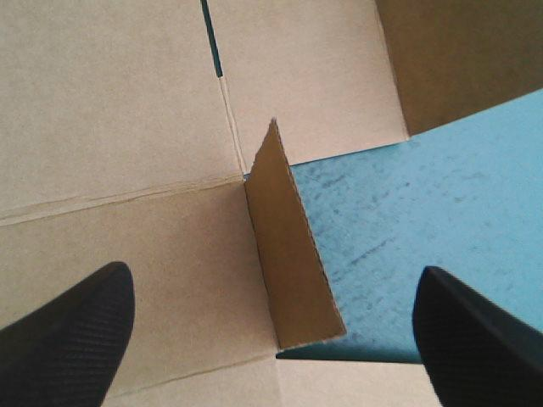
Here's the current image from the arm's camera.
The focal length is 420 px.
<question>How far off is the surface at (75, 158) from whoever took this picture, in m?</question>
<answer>0.240 meters</answer>
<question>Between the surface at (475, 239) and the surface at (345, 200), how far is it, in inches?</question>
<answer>3.3 inches</answer>
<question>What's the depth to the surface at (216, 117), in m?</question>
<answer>0.251 meters</answer>
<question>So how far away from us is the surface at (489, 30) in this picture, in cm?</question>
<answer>19.5 centimeters</answer>
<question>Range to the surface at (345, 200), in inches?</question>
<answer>10.0 inches</answer>
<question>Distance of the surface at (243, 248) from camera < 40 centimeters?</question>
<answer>yep</answer>
